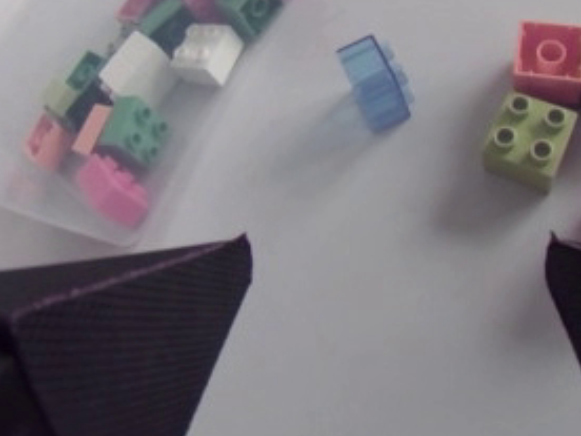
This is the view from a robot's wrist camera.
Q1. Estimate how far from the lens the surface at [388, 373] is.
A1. That's 0.186 m.

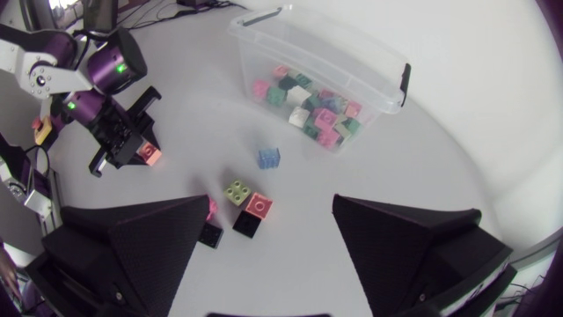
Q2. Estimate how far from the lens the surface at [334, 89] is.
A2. That's 0.249 m.

